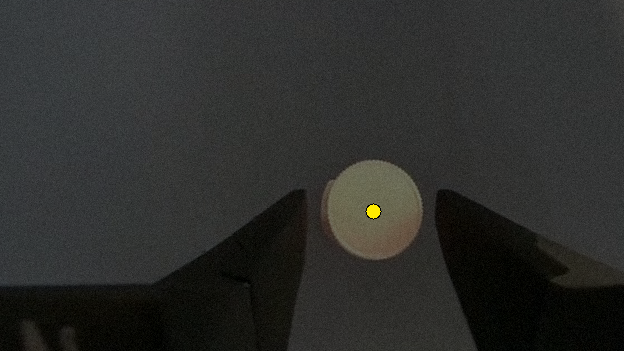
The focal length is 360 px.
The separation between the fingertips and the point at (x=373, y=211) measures 0.8 in.
